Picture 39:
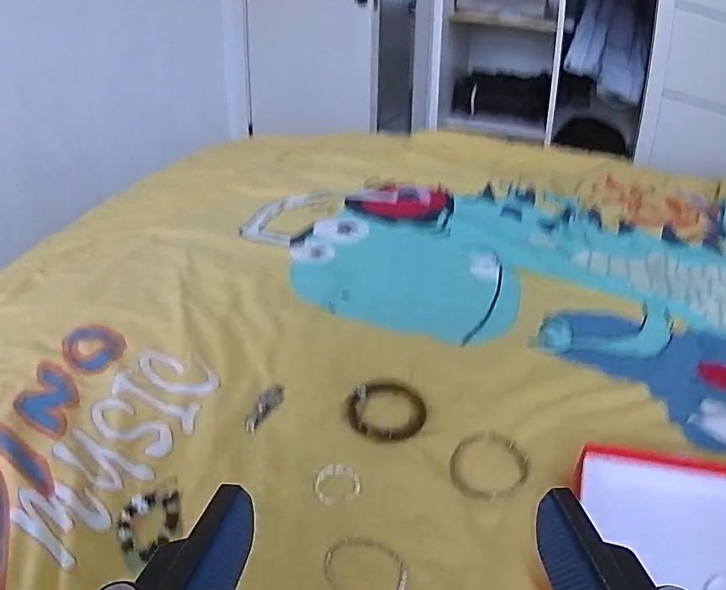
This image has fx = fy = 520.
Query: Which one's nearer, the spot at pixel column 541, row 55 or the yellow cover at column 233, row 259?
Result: the yellow cover at column 233, row 259
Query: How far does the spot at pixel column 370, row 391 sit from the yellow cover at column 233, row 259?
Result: 353 millimeters
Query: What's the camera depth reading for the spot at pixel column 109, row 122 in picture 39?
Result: 1778 millimeters
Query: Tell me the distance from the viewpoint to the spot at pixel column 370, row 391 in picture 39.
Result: 518 millimeters
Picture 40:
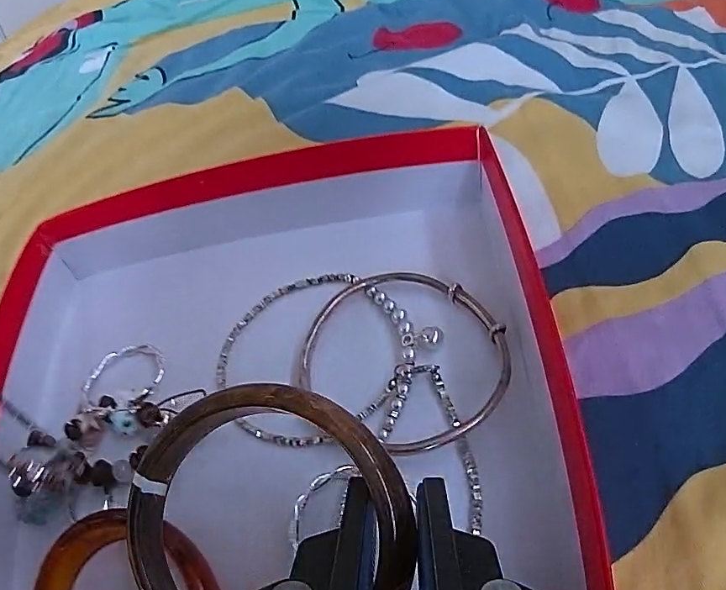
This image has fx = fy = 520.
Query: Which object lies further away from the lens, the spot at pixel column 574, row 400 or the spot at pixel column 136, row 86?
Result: the spot at pixel column 136, row 86
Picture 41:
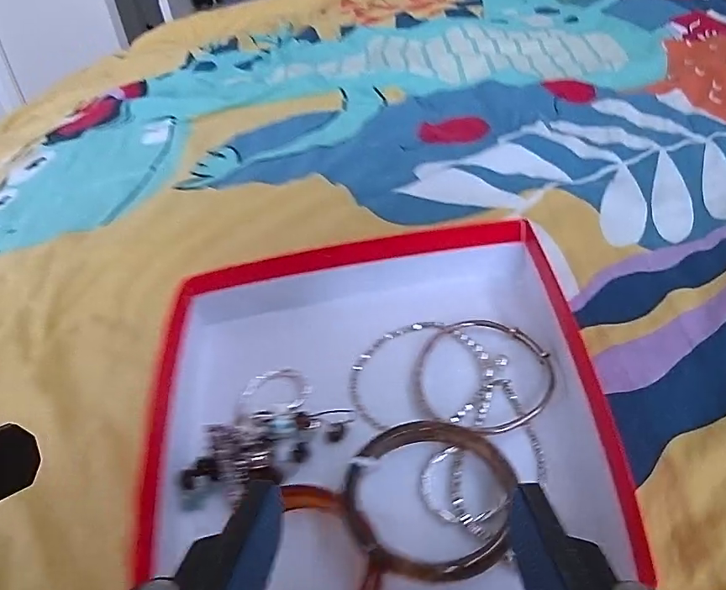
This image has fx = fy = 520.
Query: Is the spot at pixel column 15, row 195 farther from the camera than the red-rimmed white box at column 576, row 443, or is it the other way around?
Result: the spot at pixel column 15, row 195
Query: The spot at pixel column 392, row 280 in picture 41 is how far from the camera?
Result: 303 millimeters
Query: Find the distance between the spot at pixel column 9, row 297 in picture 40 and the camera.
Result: 187 millimeters
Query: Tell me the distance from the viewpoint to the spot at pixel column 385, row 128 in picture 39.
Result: 2053 millimeters
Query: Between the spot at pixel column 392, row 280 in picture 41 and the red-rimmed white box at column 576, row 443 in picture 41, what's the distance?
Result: 141 millimeters
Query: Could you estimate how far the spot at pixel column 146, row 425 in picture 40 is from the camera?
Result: 170 millimeters
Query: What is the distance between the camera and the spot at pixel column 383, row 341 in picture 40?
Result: 178 millimeters
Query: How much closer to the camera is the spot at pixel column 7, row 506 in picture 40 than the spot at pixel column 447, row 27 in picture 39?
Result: 1338 millimeters
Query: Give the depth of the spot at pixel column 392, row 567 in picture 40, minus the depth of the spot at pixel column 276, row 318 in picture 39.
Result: -529 millimeters
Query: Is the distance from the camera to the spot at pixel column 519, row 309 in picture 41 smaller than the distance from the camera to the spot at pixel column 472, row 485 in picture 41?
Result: no
